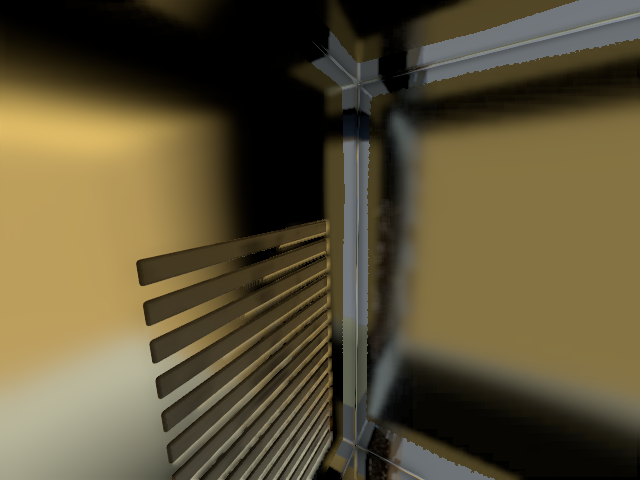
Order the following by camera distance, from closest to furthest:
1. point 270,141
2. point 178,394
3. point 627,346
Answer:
point 178,394, point 270,141, point 627,346

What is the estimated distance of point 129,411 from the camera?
0.071m

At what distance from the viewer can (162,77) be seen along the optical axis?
0.072m

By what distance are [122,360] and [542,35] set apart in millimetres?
238

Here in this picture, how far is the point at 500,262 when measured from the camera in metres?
0.164

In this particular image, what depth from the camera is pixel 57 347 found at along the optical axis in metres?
0.057

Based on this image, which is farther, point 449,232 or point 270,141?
point 449,232

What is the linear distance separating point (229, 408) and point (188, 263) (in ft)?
0.214

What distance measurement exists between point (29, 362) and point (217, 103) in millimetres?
86

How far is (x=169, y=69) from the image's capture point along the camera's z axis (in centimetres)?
7.3

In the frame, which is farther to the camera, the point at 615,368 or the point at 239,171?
the point at 615,368

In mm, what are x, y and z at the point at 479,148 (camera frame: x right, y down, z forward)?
(103, -59, 160)

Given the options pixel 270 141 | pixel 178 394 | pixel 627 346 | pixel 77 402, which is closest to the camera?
pixel 77 402

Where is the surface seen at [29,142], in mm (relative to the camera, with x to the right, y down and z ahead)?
(-60, -20, 51)

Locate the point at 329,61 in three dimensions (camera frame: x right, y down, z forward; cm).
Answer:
(0.6, -10.9, 15.2)

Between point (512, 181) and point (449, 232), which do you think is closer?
point (512, 181)

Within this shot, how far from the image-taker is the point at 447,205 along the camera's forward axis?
0.572ft

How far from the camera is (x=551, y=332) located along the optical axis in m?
0.157

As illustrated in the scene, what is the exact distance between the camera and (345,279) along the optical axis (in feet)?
0.653

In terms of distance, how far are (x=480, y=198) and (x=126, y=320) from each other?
0.192 metres

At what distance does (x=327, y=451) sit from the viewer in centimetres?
19.4

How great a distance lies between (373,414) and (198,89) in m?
0.280

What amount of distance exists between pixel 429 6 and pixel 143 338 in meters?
0.173
